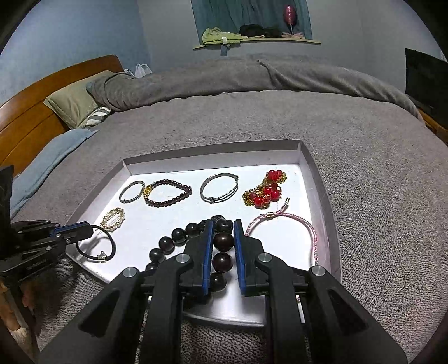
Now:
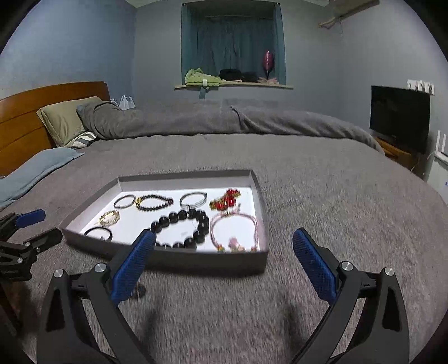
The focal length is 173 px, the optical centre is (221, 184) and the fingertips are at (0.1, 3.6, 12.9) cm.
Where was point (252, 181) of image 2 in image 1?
[302, 157]
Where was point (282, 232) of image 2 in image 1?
[348, 250]
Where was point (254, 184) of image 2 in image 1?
[305, 163]
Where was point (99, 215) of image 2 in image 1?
[103, 214]
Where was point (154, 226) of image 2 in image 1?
[164, 243]
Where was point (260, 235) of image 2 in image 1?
[322, 256]
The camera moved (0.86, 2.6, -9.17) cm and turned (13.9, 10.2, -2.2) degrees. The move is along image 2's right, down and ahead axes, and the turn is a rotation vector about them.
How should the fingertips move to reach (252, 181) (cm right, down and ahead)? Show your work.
In image 1: (302, 157)
Lens distortion: small
Without the rotation = (302, 157) rotated by (-13.9, -10.2, 2.2) degrees = (267, 202)
Parallax in y = 202 − 181 = 21 px
Pixels from centre = 202 − 184 = 18 px
Depth = (focal length × move down − pixels from centre × move ahead) / parallax = (173 × 2.6 − 18 × (-9.17)) / 21 = (449.8 − (-165.06)) / 21 = 614.86 / 21 = 29.3 cm
Right of the camera = (x − centre x) × depth / focal length = (252 − 221) × 29.3 / 173 = 5.3 cm
Down from the camera = (y − centre y) × depth / focal length = (181 − 184) × 29.3 / 173 = -0.5 cm
From the fingertips = (right, down, depth) − fingertips = (5.3, -0.5, 29.3) − (0.1, 3.6, 12.9) = (5.2, -4.1, 16.4) cm
If I closed now, would that point be between the fingertips? no
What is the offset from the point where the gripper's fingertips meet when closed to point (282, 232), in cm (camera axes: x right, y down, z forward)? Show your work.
In image 1: (348, 250)
Lens distortion: too large to triangulate
Depth by eye ≈ 20.1 cm
Right of the camera ≈ 7.5 cm
Down from the camera ≈ 6.1 cm
From the fingertips = (right, down, depth) − fingertips = (7.5, 6.1, 20.1) − (0.1, 3.6, 12.9) = (7.4, 2.5, 7.2) cm
If I closed now, would that point be between the fingertips? no
